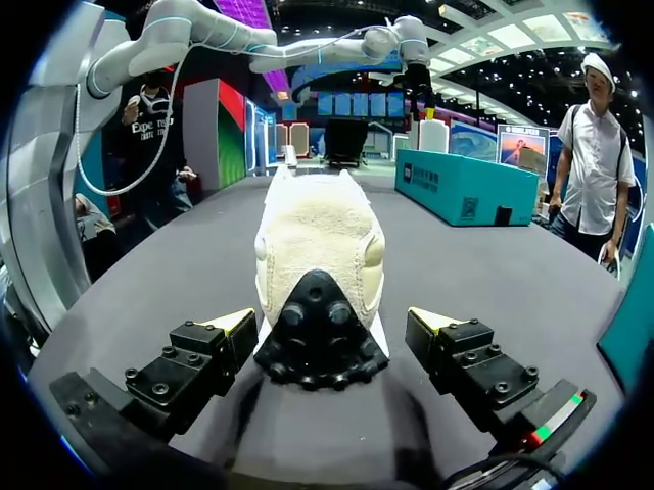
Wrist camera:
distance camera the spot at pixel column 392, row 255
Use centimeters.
27.8 centimeters.
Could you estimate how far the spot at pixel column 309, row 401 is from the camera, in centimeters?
Estimated at 10.3 centimeters.
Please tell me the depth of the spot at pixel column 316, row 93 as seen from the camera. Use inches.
Roughly 222.9 inches.
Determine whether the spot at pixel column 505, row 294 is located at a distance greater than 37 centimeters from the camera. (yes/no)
No.
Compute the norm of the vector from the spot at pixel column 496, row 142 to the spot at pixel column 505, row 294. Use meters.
About 7.727 meters apart.
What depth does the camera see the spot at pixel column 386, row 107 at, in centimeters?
The spot at pixel column 386, row 107 sits about 586.8 centimeters away.
